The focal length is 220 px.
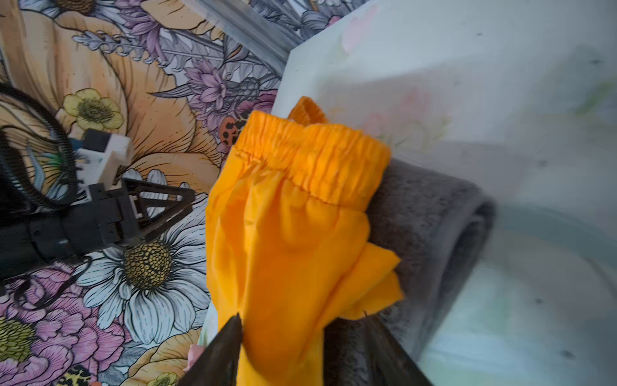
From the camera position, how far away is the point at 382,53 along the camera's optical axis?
22.1cm

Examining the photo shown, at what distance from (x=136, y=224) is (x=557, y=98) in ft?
1.144

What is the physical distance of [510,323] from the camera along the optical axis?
0.103 m

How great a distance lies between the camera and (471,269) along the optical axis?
0.120 m

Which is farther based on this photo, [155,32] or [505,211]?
[155,32]

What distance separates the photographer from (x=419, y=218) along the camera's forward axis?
11.2 centimetres

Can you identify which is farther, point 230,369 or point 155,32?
point 155,32

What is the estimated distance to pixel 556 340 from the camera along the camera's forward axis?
0.092 metres

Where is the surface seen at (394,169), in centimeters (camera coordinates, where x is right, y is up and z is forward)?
(5.3, 1.3, 13.6)

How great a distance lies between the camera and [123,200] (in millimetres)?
234

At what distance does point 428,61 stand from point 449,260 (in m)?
0.149

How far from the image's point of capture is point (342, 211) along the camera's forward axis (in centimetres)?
11.9

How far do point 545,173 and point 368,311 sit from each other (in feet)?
0.351

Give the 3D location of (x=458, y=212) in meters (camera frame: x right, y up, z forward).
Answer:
(0.069, -0.009, 0.101)

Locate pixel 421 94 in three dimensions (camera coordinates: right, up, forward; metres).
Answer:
(0.088, 0.071, 0.175)

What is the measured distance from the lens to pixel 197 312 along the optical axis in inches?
18.40

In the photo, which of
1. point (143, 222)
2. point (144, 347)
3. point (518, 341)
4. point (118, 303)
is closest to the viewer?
point (518, 341)

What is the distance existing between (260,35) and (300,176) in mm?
391

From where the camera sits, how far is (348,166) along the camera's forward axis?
120mm

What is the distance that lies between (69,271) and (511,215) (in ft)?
1.817

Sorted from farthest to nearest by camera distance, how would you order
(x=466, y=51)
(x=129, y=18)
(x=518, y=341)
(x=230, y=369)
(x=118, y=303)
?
1. (x=118, y=303)
2. (x=129, y=18)
3. (x=466, y=51)
4. (x=518, y=341)
5. (x=230, y=369)

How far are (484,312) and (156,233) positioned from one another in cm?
34.6

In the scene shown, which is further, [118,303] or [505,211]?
[118,303]
